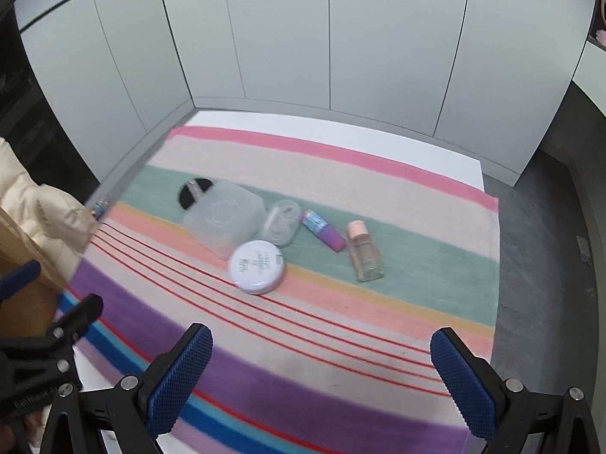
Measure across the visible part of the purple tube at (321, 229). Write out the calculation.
True span ≈ 5.7 cm
Edge pixels: (303, 214), (344, 247)
Span in pixels = sqrt((344 - 303)^2 + (247 - 214)^2) = 53 px
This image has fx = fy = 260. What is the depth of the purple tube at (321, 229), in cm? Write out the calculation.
Depth = focal length * true span / span in pixels = 260 * 5.7 / 53 = 28.0 cm
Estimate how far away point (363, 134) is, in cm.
38.3
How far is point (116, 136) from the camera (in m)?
0.920
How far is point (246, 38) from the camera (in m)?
0.852
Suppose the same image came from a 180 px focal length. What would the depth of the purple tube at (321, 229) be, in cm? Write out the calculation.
Depth = focal length * true span / span in pixels = 180 * 5.7 / 53 = 19.4 cm
